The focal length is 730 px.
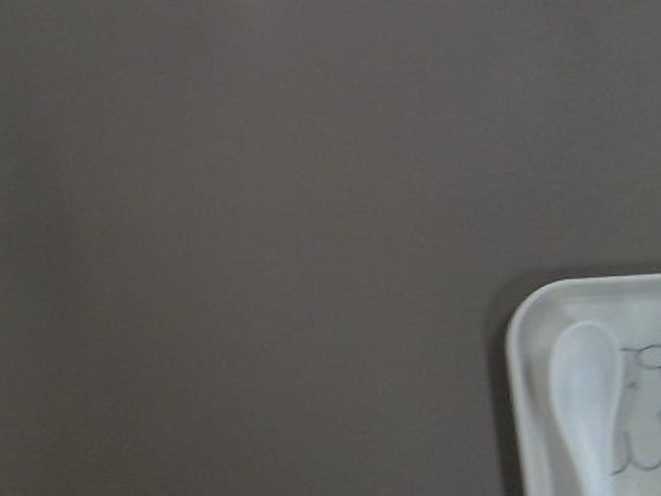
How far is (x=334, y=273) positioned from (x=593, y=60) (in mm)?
180

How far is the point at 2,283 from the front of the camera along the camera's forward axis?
0.344m

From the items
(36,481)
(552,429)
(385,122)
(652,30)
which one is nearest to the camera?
(36,481)

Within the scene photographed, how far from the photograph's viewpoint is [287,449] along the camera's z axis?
349mm

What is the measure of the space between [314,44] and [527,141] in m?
0.122

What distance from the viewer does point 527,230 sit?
15.08 inches

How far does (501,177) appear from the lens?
1.265 feet

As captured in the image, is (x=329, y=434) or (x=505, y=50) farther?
(x=505, y=50)

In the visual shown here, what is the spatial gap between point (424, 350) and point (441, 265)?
44mm

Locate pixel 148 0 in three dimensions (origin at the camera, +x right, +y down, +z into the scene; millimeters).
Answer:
(-93, -126, 375)

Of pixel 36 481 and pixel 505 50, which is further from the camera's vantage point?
pixel 505 50

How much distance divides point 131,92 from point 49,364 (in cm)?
14.2

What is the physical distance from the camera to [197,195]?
0.363 meters

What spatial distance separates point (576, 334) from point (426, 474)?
0.099m

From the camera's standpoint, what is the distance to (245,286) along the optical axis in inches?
14.14

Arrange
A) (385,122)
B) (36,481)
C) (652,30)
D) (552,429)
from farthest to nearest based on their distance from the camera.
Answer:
(652,30), (385,122), (552,429), (36,481)

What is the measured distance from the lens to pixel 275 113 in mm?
375

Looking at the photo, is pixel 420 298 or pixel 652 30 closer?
pixel 420 298

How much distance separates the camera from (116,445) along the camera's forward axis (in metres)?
0.339

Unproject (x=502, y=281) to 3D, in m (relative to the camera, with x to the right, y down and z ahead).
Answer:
(0.088, 0.017, 0.377)

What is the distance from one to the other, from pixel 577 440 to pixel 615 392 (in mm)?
30

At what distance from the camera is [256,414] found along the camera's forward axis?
13.79 inches

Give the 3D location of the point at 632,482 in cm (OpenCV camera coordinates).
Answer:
(15.1, 11.8, 36.8)
